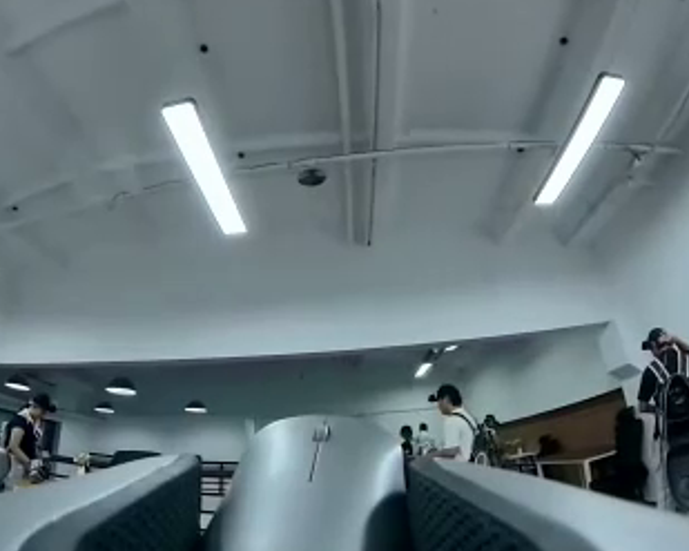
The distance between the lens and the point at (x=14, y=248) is 360.5 cm.
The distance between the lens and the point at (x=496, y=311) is 371.9 cm.
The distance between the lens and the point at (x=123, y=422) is 503.6 cm.
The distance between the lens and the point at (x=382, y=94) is 239.9 cm.
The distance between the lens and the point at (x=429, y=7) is 199.8 cm.
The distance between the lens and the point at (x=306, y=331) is 363.1 cm.
